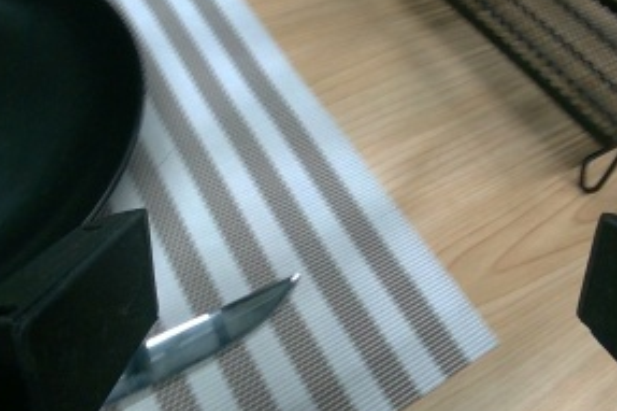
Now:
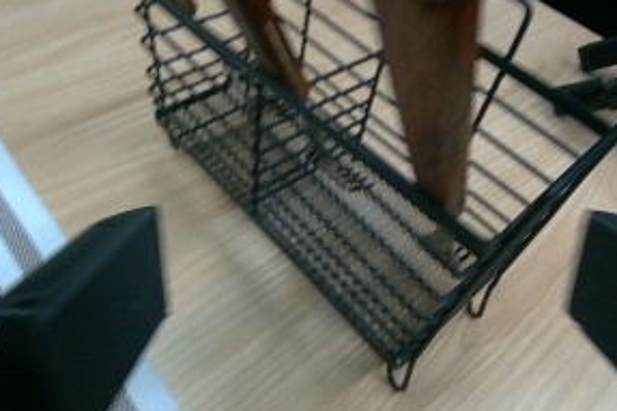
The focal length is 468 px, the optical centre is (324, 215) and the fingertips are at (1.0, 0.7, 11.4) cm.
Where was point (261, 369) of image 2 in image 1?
[448, 150]
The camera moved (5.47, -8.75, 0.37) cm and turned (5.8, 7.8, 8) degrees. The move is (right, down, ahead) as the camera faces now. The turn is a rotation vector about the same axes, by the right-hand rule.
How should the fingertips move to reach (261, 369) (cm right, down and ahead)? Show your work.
Same point in image 1: (448, 150)
Lens distortion: small
With the camera's turn undone = (448, 150) rotated by (-5.8, -7.8, -8) degrees = (374, 187)
Shift in y = 187 - 369 = -182 px
Pixels from centre = 187 - 215 = -28 px
Depth = (focal length * move down - pixels from centre * move ahead) / shift = (468 * (-8.75) - (-28) * 0.37) / (-182) = (-4095 - (-10.36)) / (-182) = -4084.64 / (-182) = 22.4 cm
Right of the camera = (x - centre x) * depth / focal length = (261 - 324) * 22.4 / 468 = -3.0 cm
Down from the camera = (y - centre y) * depth / focal length = (369 - 215) * 22.4 / 468 = 7.4 cm
From the fingertips = (right, down, depth) - fingertips = (-3.0, 7.4, 22.4) - (1.0, 0.7, 11.4) = (-4.0, 6.7, 11.0) cm
If I closed now, would that point be between the fingertips? no
